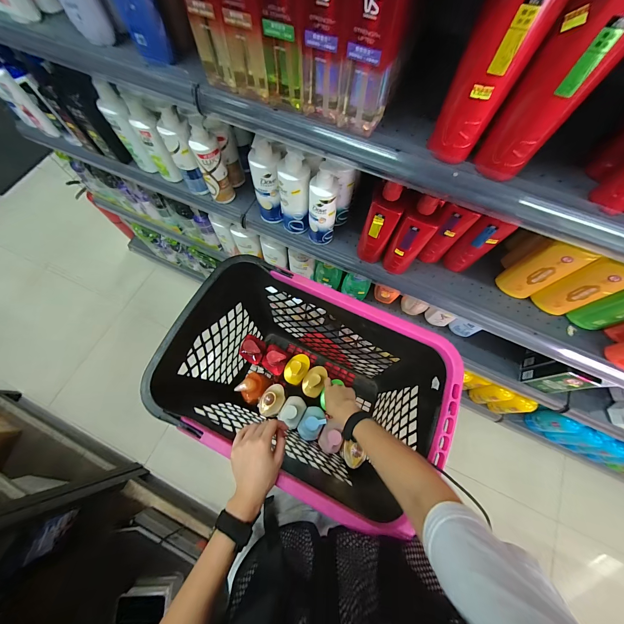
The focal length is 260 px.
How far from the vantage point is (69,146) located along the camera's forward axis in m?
0.895

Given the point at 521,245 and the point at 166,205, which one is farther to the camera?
the point at 166,205

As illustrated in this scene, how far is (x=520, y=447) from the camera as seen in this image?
1.193 metres

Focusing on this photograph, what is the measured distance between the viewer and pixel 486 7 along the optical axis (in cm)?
28.3

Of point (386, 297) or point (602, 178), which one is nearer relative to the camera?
point (602, 178)

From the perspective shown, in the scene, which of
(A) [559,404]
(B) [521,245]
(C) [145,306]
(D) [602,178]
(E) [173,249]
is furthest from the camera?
(C) [145,306]

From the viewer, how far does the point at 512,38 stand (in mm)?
267

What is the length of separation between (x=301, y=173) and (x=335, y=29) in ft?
0.896

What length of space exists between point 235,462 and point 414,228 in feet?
1.790

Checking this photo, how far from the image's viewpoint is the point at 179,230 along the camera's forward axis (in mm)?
1091

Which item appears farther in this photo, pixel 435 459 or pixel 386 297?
pixel 386 297

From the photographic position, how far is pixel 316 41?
0.340 m

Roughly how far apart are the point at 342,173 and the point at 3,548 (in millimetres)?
1356

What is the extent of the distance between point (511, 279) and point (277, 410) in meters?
0.688

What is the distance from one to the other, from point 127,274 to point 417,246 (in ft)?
5.778

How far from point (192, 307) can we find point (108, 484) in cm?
97.8

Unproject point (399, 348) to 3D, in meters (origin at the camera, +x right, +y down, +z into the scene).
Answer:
(0.211, 0.088, 0.638)

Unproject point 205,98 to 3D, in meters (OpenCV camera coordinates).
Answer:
(-0.187, -0.374, 0.463)

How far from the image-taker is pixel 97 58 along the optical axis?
52.3 centimetres

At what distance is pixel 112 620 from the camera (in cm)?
77.1

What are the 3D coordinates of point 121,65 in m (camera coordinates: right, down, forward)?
(-0.367, -0.477, 0.510)

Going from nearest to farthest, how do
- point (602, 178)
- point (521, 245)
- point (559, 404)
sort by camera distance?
point (602, 178) < point (521, 245) < point (559, 404)

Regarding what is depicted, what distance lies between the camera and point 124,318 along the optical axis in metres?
1.437
